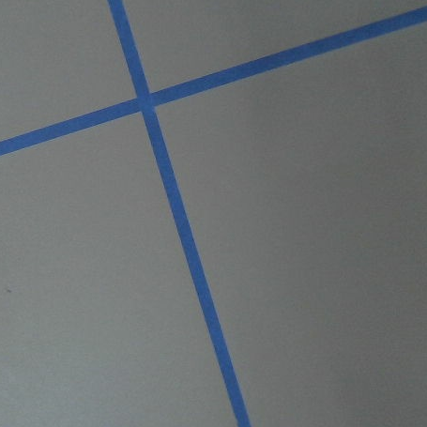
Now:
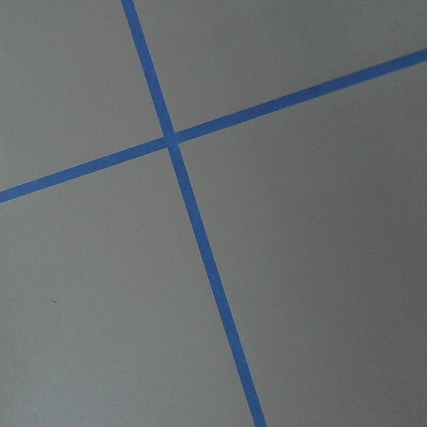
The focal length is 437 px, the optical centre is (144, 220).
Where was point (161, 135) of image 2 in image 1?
[134, 96]
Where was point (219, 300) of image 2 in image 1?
[199, 290]
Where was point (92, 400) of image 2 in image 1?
[55, 400]
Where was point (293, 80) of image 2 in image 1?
[290, 32]
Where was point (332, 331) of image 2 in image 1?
[326, 324]
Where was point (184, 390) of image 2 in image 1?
[159, 390]
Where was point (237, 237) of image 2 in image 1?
[222, 218]
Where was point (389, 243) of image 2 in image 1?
[394, 225]
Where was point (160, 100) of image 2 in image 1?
[132, 54]
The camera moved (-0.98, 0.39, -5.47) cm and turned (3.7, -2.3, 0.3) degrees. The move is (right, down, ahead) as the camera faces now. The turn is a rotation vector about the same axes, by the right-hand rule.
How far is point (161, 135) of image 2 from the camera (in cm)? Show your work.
Same point in image 1: (134, 96)
Lens distortion: small
Without the rotation = (134, 96) rotated by (-3.7, 2.3, -0.3) degrees = (151, 126)
Parallax in x = 151 - 161 = -10 px
Pixels from centre = 151 - 144 = 7 px
Depth = (focal length · move right - pixels from centre · move ahead) / parallax = (437 · (-0.98) - 7 · (-5.47)) / (-10) = (-428.26 - (-38.29)) / (-10) = -389.97 / (-10) = 39.0 cm
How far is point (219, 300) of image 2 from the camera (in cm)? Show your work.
Same point in image 1: (199, 290)
Lens distortion: small
Without the rotation = (199, 290) rotated by (-3.7, 2.3, -0.3) degrees = (218, 319)
Parallax in y = 319 - 300 = 19 px
Pixels from centre = 319 - 220 = 99 px
Depth = (focal length · move down - pixels from centre · move ahead) / parallax = (437 · 0.39 - 99 · (-5.47)) / 19 = (170.43 - (-541.53)) / 19 = 711.96 / 19 = 37.5 cm
